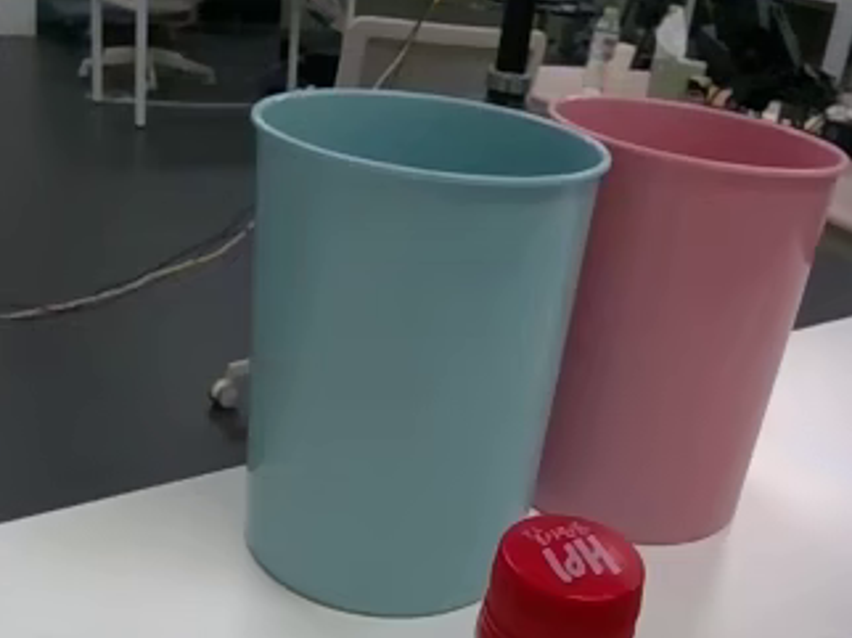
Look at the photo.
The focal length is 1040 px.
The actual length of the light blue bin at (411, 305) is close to 27cm.
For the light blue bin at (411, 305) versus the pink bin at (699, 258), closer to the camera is the light blue bin.
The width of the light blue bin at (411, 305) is 14cm.
